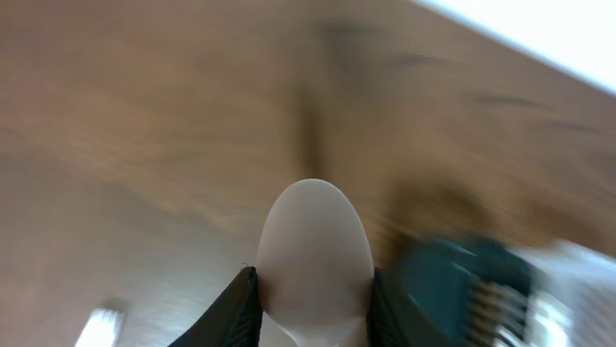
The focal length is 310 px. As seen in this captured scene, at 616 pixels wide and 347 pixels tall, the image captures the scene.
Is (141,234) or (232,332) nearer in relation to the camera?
(232,332)

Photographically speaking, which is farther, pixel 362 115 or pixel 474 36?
pixel 474 36

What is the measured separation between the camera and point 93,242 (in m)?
0.30

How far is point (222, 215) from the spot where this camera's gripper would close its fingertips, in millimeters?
245

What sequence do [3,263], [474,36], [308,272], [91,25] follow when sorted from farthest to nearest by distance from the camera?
[474,36], [91,25], [3,263], [308,272]

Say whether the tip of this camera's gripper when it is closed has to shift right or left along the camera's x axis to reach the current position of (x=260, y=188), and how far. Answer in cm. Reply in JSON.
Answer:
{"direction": "left", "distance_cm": 5.2}

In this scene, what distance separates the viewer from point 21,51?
12.29 inches

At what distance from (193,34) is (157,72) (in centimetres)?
6.0

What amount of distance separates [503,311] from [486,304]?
0.71 inches

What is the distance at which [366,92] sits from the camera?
37.3 centimetres

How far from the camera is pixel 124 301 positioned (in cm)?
29.5

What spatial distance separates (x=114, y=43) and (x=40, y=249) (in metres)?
0.22

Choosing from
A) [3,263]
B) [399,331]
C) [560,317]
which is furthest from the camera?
[560,317]

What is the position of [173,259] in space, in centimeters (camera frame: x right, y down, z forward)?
(-13.5, 8.4, 30.8)

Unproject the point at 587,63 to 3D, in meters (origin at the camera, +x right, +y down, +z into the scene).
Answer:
(0.367, -0.147, 0.409)

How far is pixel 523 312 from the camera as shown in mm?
289

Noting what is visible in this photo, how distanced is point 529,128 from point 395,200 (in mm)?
218

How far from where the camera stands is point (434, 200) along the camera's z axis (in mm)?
368

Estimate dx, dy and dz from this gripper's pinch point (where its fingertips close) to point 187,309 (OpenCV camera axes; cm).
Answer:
(-11.9, 9.8, 20.8)

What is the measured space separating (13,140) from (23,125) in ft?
0.05

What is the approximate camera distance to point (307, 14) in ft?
1.23

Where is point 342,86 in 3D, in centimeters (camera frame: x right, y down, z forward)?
(3.8, -10.4, 36.9)

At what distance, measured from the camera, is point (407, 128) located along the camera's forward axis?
1.233 feet

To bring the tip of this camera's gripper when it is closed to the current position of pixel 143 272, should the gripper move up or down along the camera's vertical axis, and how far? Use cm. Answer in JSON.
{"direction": "down", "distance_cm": 6.1}

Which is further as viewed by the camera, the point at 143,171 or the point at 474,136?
the point at 474,136

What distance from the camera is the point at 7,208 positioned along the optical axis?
0.949 feet

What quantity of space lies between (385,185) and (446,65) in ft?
0.59
